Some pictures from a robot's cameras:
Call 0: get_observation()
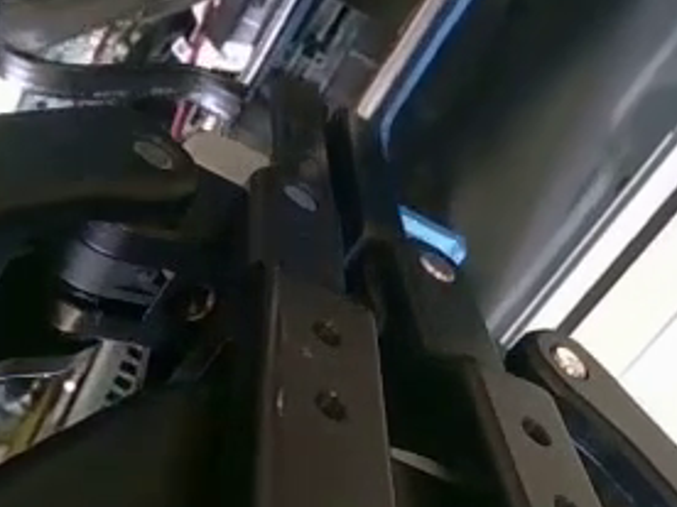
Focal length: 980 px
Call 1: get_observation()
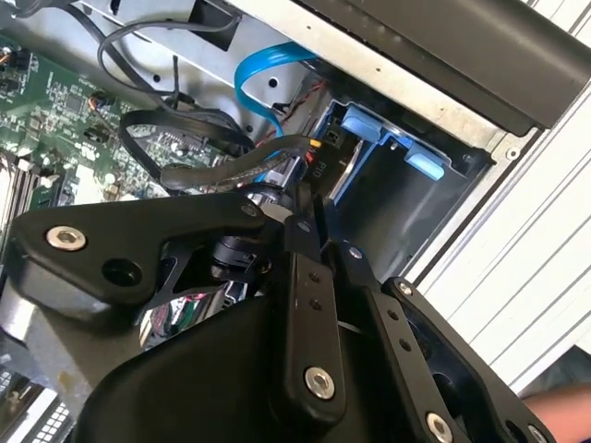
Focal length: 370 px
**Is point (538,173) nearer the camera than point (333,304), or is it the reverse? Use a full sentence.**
Point (538,173) and point (333,304) differ in depth, and the closer of them is point (333,304).

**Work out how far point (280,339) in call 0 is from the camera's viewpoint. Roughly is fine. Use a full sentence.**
Point (280,339) in call 0 appears at a camera distance of 91 millimetres.

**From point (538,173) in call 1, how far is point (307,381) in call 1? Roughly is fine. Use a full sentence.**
distance from point (538,173) in call 1 to point (307,381) in call 1 is roughly 325 millimetres

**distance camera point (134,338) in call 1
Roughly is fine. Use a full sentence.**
The range from the camera to point (134,338) in call 1 is 71 millimetres.

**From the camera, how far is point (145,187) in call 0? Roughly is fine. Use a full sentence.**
Point (145,187) in call 0 sits 106 millimetres from the camera.

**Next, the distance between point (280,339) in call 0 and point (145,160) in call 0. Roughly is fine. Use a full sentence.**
The straight-line distance between point (280,339) in call 0 and point (145,160) in call 0 is 31 millimetres.

